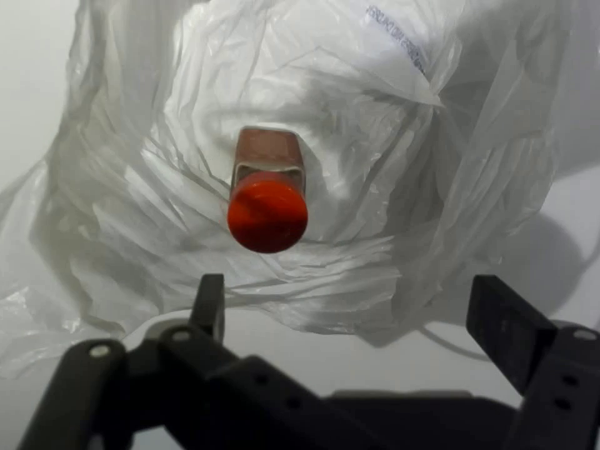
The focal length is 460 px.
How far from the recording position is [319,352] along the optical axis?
1.409ft

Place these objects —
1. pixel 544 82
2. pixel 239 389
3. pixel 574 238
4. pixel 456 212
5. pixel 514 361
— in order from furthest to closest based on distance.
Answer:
pixel 574 238 → pixel 456 212 → pixel 544 82 → pixel 514 361 → pixel 239 389

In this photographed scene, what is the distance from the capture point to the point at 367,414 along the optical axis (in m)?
0.091

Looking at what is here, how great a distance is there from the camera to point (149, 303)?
0.277 meters

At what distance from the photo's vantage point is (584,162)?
0.363 m

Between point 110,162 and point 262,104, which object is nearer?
point 110,162

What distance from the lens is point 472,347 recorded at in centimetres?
43.0

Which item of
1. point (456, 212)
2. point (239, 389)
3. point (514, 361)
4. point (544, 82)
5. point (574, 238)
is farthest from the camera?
point (574, 238)

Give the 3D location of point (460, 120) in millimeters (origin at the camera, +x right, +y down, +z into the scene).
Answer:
(107, -70, 320)

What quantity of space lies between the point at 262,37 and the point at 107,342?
0.242 metres

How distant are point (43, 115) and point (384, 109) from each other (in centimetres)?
24.2

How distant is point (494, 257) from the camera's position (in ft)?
1.196

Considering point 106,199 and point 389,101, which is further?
point 389,101

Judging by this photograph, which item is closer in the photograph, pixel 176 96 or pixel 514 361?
pixel 514 361

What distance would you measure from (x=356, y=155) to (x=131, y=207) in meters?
0.161

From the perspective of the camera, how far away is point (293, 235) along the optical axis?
0.806 ft

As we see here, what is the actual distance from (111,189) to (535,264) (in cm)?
34.4

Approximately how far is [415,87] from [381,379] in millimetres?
273

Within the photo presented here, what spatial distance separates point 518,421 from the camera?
8.0cm

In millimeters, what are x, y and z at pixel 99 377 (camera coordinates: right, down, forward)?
(-43, 33, 95)

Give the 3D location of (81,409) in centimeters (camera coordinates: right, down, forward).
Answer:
(-4.2, 3.6, 8.5)

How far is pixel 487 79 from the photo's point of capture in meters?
0.312

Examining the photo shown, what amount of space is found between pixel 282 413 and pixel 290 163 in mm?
194
